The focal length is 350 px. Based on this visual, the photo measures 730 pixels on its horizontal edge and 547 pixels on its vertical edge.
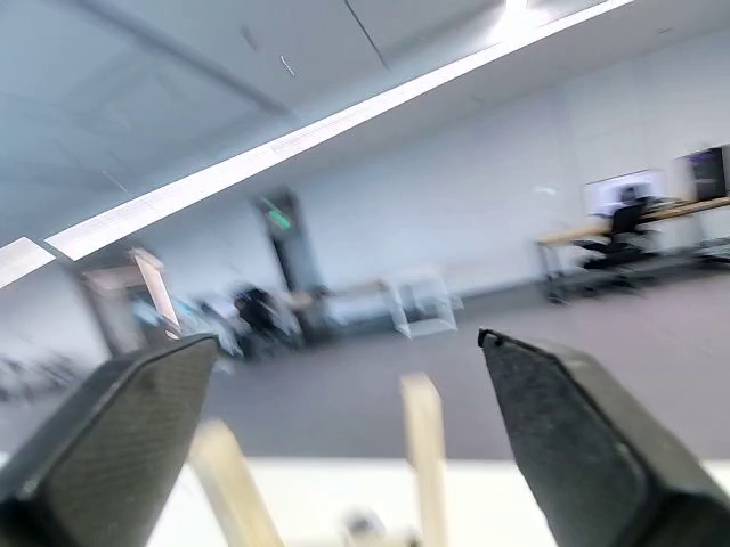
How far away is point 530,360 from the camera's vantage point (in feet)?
0.247

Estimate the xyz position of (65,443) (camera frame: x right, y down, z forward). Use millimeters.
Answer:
(-47, 23, 54)

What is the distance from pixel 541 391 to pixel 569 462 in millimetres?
14

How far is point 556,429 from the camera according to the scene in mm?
66

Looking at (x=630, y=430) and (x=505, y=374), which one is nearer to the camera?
(x=630, y=430)

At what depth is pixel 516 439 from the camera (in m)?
0.082

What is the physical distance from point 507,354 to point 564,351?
0.049 feet

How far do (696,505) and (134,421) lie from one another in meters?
0.089

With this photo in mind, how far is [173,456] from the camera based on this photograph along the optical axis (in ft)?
0.245

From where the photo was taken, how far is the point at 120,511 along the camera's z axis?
6.1cm

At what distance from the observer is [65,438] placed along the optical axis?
0.055m

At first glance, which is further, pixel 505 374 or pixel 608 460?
pixel 505 374

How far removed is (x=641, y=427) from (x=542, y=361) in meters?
0.019

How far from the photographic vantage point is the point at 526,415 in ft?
0.251

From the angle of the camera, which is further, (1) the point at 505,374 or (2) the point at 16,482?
(1) the point at 505,374

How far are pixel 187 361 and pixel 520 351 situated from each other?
0.256ft

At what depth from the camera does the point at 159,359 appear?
0.237 ft

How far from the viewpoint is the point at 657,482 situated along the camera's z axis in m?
0.046

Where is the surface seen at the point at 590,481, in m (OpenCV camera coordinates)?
(0.038, 0.030, 0.058)

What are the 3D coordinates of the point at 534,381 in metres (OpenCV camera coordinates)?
(0.037, 0.017, 0.074)
